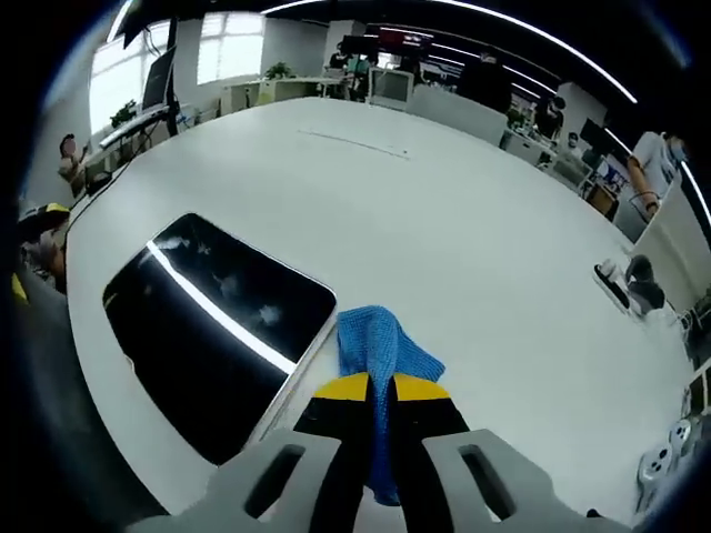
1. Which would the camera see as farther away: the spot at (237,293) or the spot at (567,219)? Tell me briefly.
The spot at (567,219) is farther.
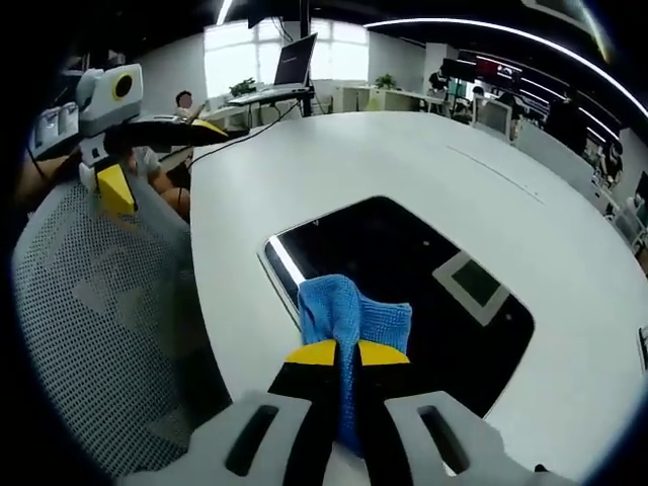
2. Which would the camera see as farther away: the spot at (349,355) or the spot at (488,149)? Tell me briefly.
The spot at (488,149) is farther.
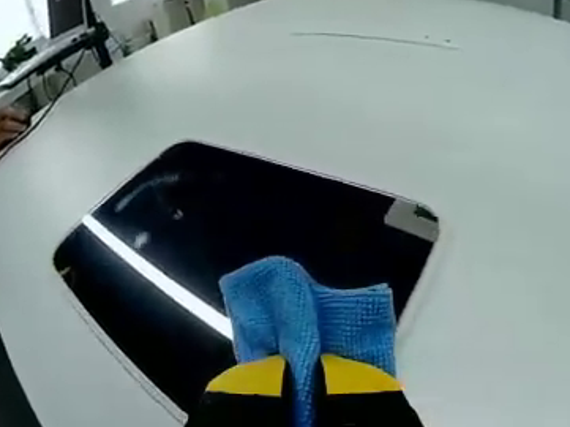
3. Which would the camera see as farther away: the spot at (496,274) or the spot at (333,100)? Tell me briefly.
The spot at (333,100) is farther.
